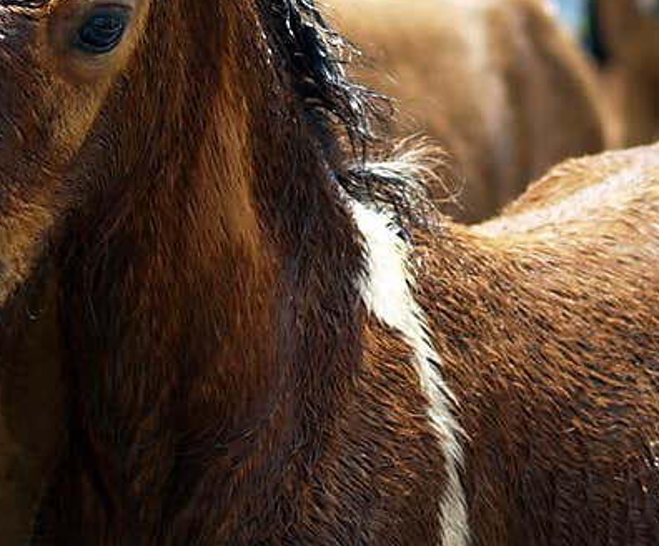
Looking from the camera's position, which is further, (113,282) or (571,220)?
(571,220)

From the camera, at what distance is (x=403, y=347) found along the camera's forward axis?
198 inches

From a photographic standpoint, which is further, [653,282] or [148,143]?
[653,282]

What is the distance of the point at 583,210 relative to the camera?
6054mm

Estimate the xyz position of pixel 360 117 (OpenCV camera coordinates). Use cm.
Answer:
(4, -18, 524)

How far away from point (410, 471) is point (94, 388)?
35 cm

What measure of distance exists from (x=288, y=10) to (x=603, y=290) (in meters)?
0.71

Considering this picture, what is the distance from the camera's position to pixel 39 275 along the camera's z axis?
4854 mm

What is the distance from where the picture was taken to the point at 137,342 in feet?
15.7

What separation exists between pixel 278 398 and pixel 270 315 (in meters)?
0.10

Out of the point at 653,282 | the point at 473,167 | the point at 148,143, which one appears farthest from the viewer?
the point at 473,167

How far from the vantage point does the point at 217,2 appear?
4.78 meters

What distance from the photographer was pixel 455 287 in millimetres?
5244

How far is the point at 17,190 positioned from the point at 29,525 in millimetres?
1243

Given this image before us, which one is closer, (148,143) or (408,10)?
(148,143)

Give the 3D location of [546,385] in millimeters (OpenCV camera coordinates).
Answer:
(253, 131, 5246)

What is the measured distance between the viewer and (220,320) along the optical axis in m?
4.80

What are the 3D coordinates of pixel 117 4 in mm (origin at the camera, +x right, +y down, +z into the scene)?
(-207, -262, 4396)

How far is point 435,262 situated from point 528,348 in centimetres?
15

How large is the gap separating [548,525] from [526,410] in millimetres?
134

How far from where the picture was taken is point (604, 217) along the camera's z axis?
595 cm

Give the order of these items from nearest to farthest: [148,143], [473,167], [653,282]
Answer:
[148,143] → [653,282] → [473,167]

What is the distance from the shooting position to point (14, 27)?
169 inches
